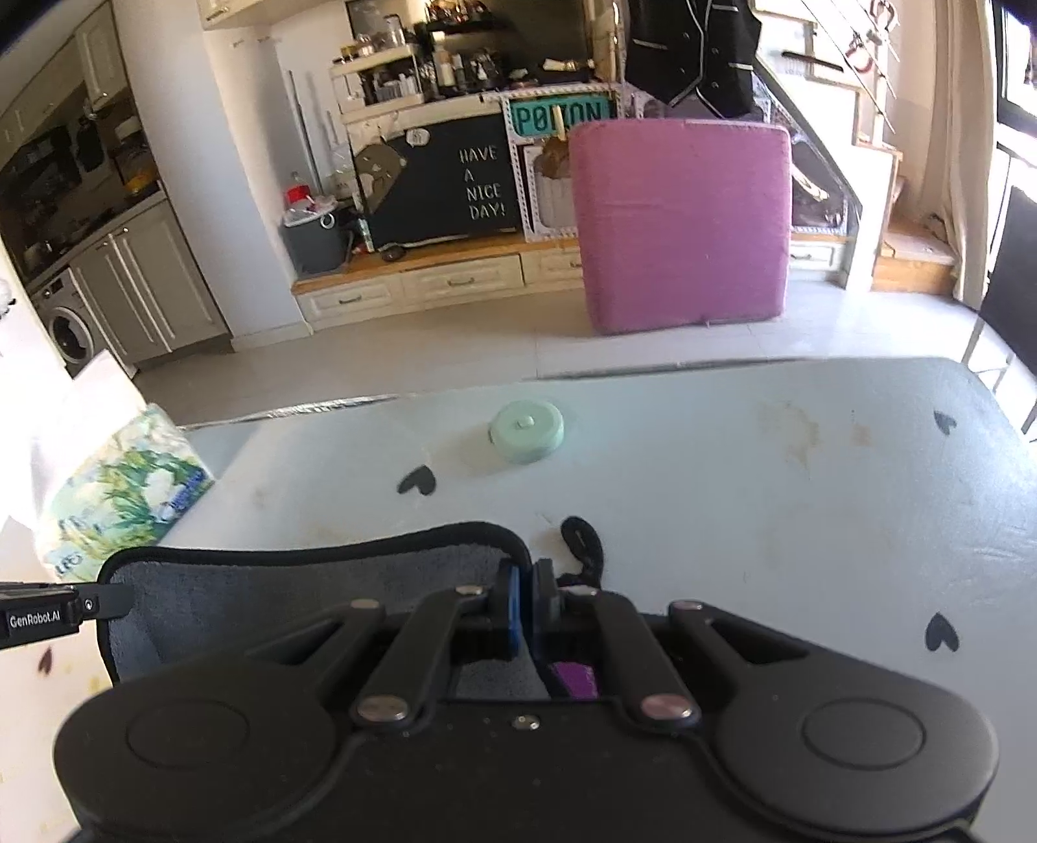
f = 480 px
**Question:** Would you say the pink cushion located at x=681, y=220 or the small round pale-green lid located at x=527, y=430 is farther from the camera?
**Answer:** Looking at the pink cushion located at x=681, y=220 and the small round pale-green lid located at x=527, y=430, the one further back is the pink cushion.

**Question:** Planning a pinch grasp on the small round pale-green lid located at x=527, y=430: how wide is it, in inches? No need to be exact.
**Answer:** Width-wise, the small round pale-green lid located at x=527, y=430 comes in at 2 in.

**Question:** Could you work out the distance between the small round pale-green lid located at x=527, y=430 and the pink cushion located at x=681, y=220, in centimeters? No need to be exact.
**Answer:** distance from the small round pale-green lid located at x=527, y=430 to the pink cushion located at x=681, y=220 is roughly 134 cm

